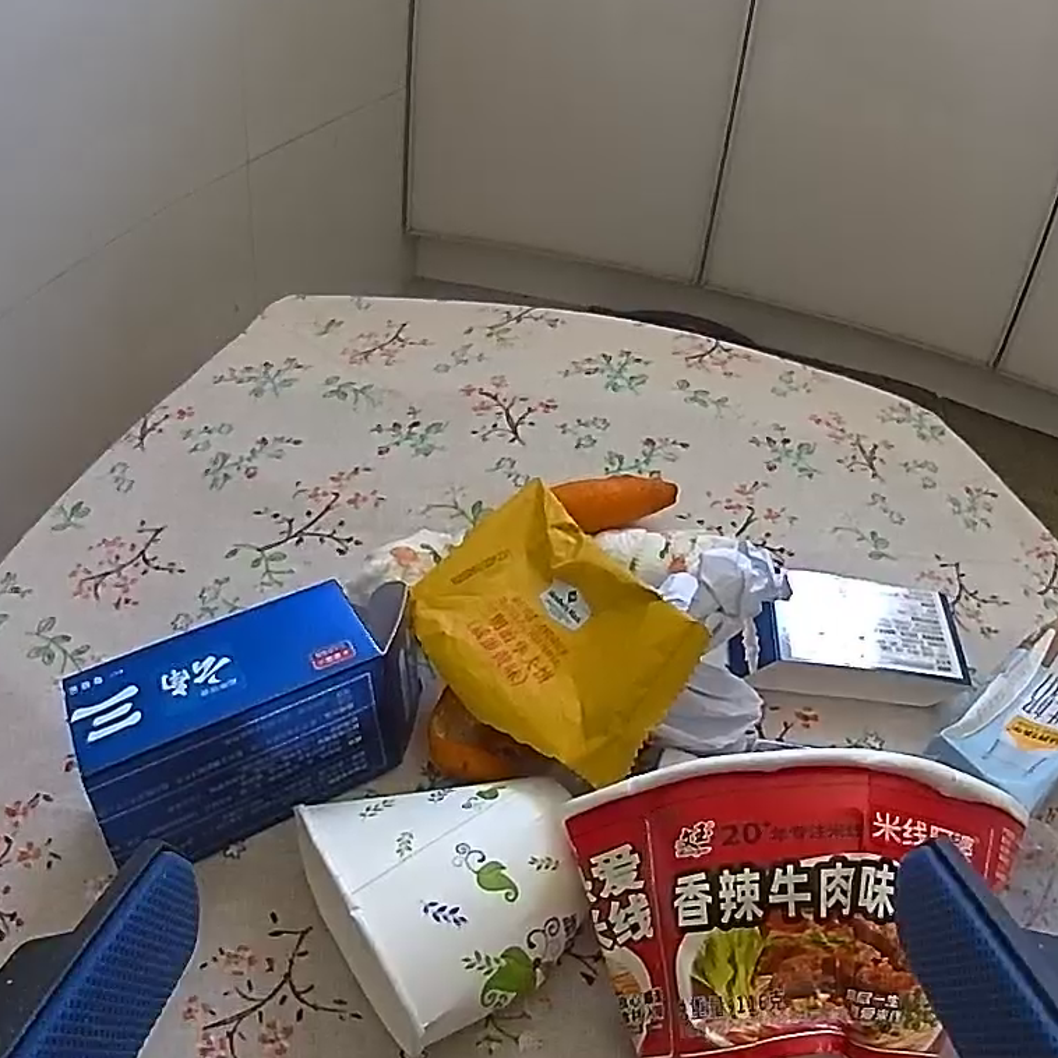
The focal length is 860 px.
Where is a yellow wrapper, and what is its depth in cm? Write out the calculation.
Pixel: (552, 637)
Edges: (479, 722), (623, 564)
Span in the image = √((623 − 479)² + (722 − 564)²) = 214 px
True span ≈ 7.1 cm
Distance = focal length × true span ÷ span in the image = 860 × 7.1 ÷ 214 = 28.5 cm
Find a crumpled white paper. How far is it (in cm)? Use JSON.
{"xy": [725, 595], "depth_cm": 27.6}
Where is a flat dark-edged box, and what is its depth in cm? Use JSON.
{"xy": [853, 637], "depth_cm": 34.9}
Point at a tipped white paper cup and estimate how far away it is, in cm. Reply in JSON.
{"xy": [434, 900], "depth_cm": 23.2}
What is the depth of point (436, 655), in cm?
30.0
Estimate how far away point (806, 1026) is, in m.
0.20
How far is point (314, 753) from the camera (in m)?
0.28
